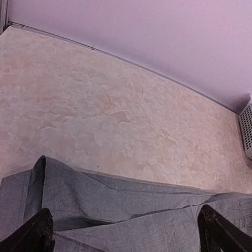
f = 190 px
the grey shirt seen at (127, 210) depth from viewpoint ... 280mm
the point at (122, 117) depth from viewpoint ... 381mm
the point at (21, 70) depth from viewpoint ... 325mm
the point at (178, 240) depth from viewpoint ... 290mm
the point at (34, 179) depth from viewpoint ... 223mm
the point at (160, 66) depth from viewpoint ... 535mm
